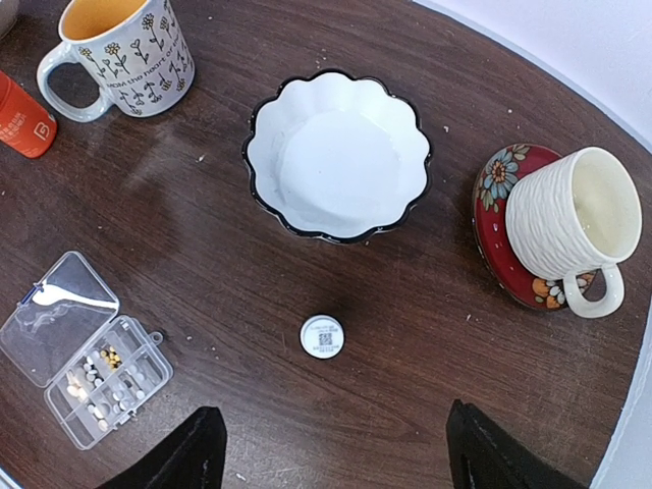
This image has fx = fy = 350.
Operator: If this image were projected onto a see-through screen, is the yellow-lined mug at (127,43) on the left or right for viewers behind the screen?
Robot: right
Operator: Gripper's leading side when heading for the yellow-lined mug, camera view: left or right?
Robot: left
